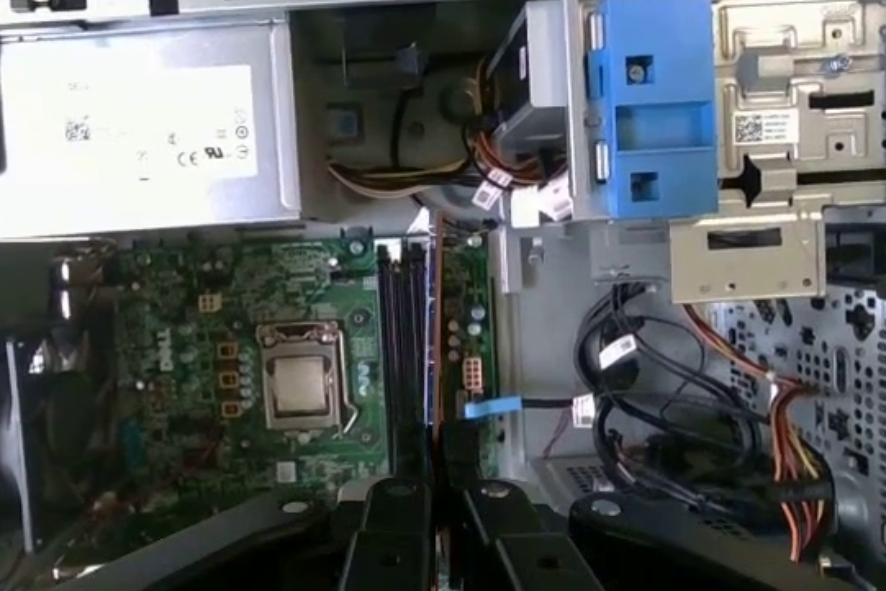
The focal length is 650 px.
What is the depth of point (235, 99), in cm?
25.1
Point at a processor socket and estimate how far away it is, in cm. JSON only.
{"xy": [302, 354], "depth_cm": 39.6}
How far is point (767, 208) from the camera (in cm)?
24.9
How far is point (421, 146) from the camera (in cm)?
40.1
